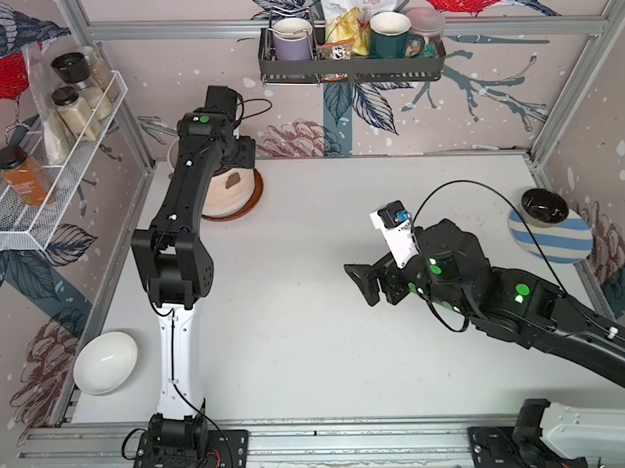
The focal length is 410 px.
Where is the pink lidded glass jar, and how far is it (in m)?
(427, 22), 0.862 m
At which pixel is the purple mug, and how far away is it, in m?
(292, 36), 0.810 m
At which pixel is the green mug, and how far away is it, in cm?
(390, 32), 80.7 cm
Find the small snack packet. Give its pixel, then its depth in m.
(335, 51), 0.860 m
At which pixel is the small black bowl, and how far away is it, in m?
(541, 207), 1.078 m
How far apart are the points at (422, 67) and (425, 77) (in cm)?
2.8
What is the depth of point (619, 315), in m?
0.96
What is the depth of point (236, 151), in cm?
84.8
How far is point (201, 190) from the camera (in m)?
0.65
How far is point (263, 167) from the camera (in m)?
1.22
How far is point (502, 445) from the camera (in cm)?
74.5
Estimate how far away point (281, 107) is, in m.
1.17
